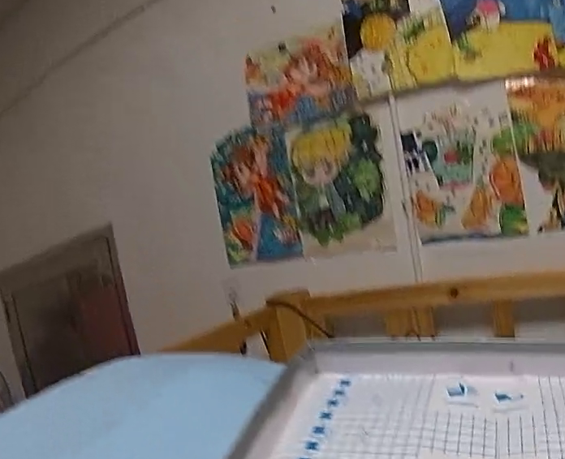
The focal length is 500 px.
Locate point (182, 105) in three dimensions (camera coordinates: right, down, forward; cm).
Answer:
(-31.5, -38.9, 149.5)

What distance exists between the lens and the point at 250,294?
1.413m

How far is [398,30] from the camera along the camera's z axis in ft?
3.809

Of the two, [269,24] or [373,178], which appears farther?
[269,24]

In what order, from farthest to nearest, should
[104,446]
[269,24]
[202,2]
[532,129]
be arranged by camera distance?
[202,2], [269,24], [532,129], [104,446]

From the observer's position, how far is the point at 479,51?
107.0cm

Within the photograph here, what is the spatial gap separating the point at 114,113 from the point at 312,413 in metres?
1.498

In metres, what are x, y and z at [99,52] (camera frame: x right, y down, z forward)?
(-0.685, -0.680, 1.681)

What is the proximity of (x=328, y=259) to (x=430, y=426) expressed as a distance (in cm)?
94.1

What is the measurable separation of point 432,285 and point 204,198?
0.708 meters

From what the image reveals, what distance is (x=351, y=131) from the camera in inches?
48.65

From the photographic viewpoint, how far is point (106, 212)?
1.688 meters

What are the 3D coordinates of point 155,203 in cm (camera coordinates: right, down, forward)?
(-40.5, -9.5, 156.9)

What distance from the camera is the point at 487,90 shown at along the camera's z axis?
42.00 inches

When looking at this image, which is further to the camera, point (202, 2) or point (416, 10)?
point (202, 2)

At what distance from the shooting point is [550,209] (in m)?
1.011

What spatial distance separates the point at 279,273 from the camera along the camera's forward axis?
136.1 centimetres

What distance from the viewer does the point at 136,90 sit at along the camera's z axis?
5.211ft

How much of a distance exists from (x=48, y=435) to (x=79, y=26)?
5.754 feet

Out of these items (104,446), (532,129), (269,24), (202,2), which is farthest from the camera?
(202,2)

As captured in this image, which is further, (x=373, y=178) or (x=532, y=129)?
(x=373, y=178)

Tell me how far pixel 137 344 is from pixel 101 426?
4.316ft

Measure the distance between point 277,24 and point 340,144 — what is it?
412mm
